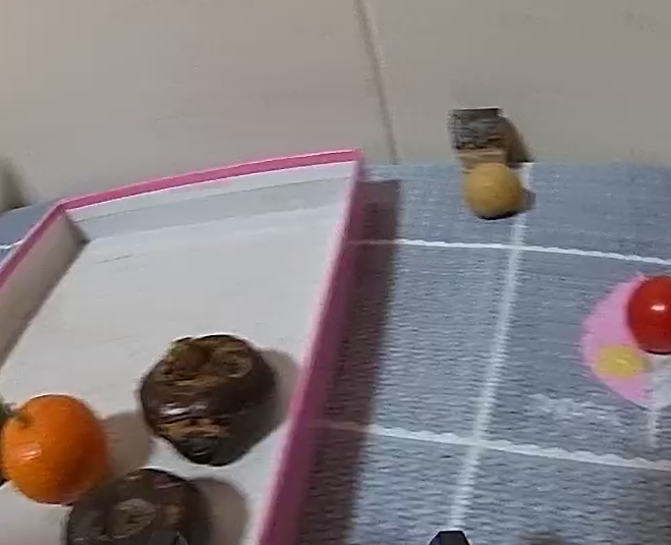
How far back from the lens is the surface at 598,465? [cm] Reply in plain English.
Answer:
It's about 17.2cm away.
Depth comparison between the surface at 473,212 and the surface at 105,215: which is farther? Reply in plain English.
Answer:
My answer is the surface at 105,215.
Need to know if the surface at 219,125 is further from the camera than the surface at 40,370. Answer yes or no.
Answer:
Yes.
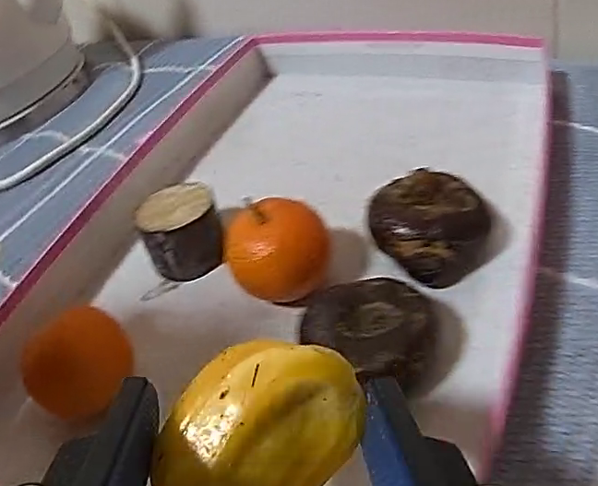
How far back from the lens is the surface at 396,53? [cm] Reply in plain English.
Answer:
It's about 32.2cm away.
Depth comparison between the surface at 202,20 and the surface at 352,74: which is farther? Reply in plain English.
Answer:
My answer is the surface at 202,20.
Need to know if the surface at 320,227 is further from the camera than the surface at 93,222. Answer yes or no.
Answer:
No.
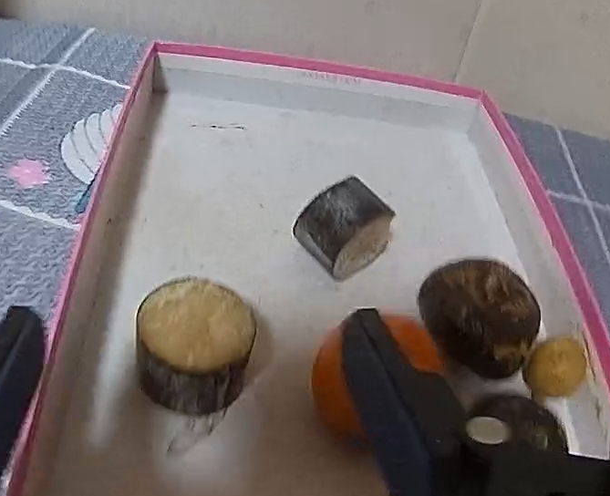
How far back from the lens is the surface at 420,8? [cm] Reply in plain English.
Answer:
It's about 31.9cm away.
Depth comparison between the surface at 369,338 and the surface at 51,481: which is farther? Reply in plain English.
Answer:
My answer is the surface at 51,481.
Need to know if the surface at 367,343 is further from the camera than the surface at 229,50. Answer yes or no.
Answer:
No.
